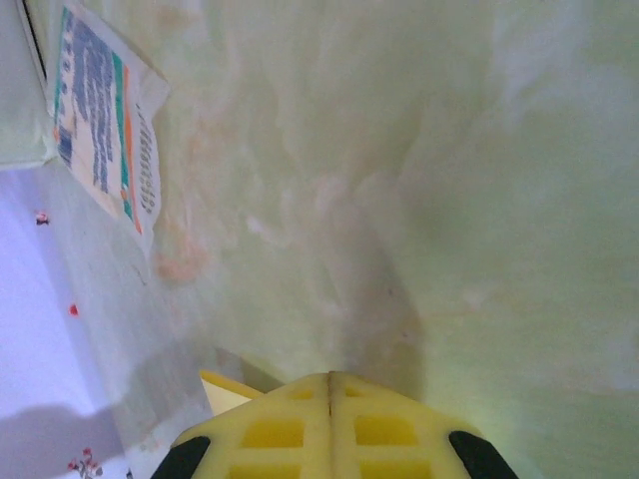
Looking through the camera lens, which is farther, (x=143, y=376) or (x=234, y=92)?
(x=143, y=376)

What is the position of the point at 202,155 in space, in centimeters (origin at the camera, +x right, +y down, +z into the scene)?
(-3.9, -2.8, 12.6)

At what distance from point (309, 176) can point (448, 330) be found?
44mm

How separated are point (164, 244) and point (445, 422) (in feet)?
0.50

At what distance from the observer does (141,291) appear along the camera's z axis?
0.24m

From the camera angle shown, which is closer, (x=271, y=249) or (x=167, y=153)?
(x=271, y=249)

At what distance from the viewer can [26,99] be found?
295 millimetres

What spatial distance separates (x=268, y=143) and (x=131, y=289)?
213 millimetres

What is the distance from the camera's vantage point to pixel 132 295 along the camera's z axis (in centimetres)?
26.7

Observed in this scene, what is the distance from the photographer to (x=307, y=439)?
6.4cm

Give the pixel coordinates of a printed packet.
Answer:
[105,140]

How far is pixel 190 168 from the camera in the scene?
0.14 m

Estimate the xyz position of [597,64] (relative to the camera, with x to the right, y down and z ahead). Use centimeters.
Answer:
(3.1, -2.0, 4.4)

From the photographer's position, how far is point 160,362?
0.835ft

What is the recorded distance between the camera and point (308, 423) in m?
0.07

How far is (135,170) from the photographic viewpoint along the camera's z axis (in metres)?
0.17

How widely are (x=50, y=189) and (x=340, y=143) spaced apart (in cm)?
52.6

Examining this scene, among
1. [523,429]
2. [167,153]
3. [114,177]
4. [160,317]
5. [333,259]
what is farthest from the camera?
[160,317]
